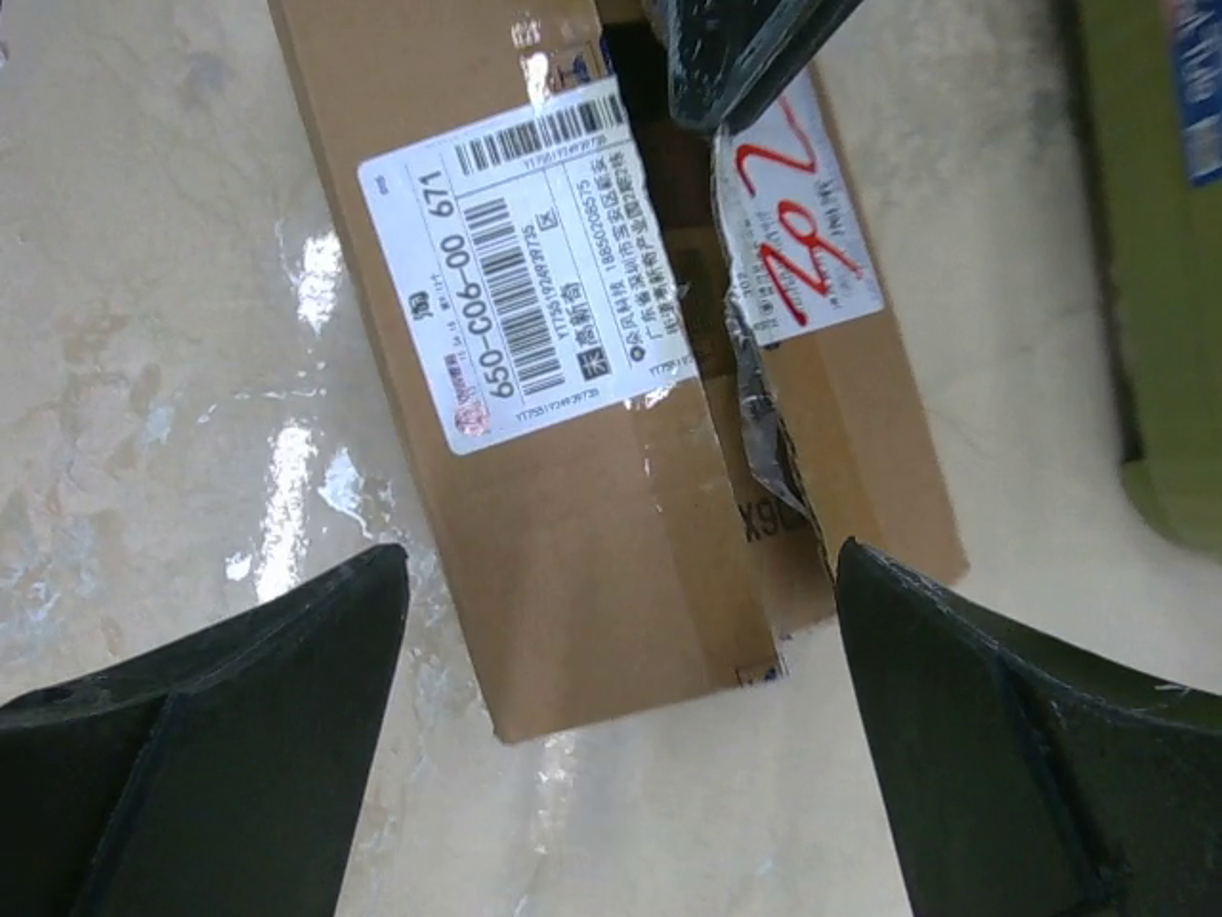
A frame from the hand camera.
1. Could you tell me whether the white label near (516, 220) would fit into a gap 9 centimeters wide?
yes
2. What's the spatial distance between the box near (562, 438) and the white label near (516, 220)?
5.4 centimeters
